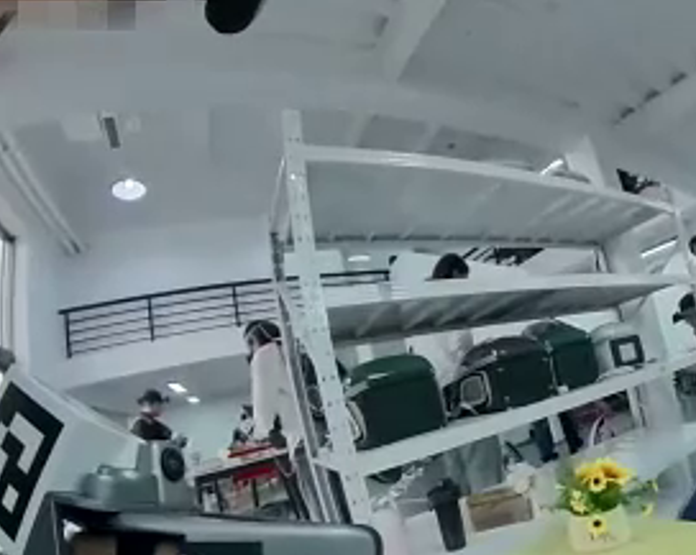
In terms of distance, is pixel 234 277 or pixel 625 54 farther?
pixel 234 277

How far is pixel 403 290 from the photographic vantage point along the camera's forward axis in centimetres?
108.5

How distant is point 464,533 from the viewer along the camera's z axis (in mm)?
936

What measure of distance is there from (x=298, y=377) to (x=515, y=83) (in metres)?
2.263

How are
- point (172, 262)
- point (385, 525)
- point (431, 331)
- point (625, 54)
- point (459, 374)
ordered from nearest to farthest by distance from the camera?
1. point (385, 525)
2. point (459, 374)
3. point (431, 331)
4. point (625, 54)
5. point (172, 262)

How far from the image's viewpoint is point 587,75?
2.249 meters

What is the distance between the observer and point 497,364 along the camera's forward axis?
45.16 inches

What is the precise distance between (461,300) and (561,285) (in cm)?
37.4

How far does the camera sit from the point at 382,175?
1303 millimetres

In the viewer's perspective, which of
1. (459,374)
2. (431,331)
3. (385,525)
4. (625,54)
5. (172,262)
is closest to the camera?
(385,525)

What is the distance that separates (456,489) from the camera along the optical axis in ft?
3.189

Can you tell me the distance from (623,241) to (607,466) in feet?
6.984

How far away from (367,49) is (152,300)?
6.368 metres

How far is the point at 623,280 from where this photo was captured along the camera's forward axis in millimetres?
1357

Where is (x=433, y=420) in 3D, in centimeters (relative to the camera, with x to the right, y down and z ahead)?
(24.3, 42.9, 110.4)

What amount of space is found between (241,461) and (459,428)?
3.182 metres

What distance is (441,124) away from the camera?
2355 millimetres

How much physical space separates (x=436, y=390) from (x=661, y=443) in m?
1.299

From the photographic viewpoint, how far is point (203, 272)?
7.334m

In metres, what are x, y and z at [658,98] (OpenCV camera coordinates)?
(2.130, -1.537, 2.291)

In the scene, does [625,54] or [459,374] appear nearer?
[459,374]

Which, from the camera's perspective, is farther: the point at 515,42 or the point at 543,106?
the point at 543,106

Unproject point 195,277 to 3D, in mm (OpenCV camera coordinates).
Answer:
(-2683, -65, 7296)
